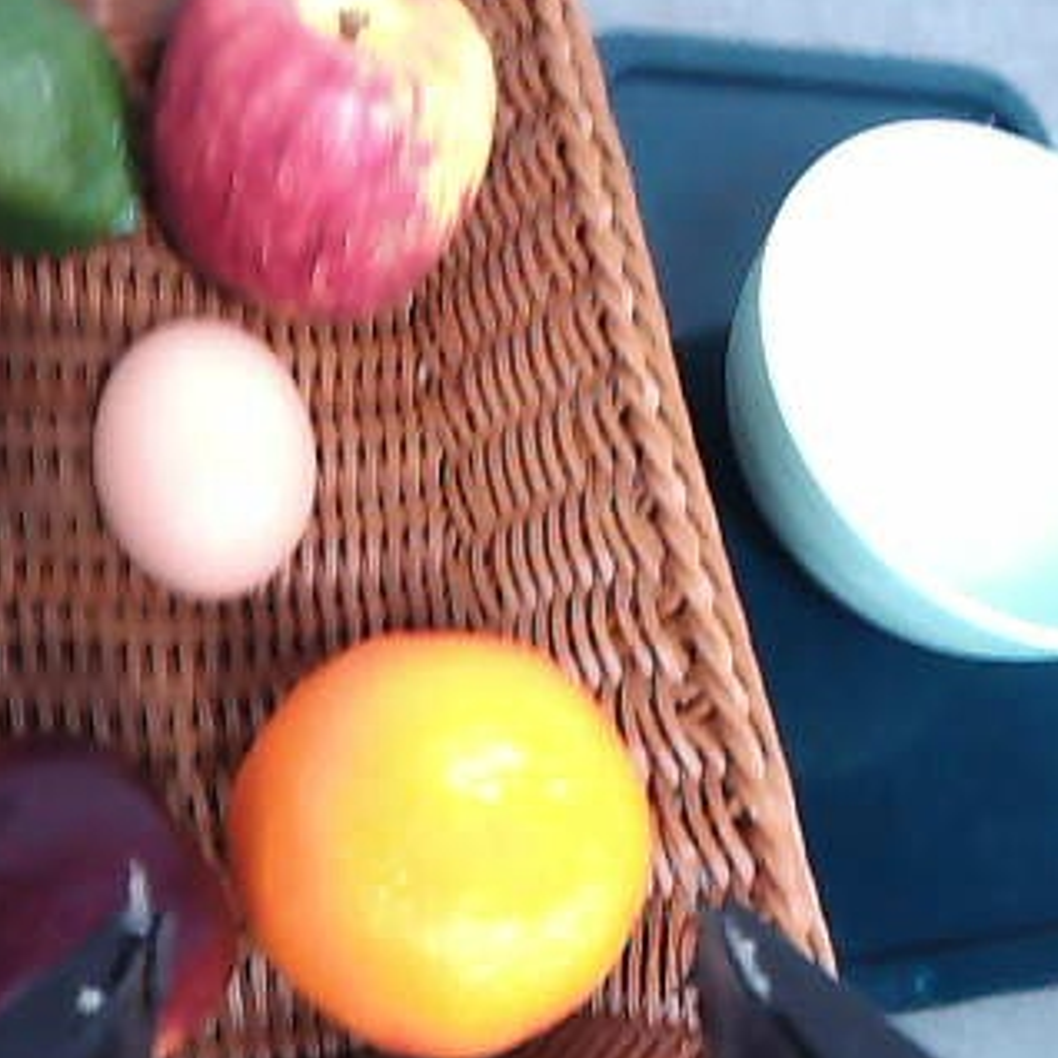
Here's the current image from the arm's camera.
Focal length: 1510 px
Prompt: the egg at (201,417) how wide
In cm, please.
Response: My estimate is 4.3cm.

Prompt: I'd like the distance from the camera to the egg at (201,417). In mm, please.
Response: 292mm or so.

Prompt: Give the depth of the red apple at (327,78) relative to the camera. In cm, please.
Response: Looks like 29.0cm.

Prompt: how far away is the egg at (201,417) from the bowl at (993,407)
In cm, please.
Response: Estimated: 23.3cm.

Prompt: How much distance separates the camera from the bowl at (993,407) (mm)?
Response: About 415mm from the camera.

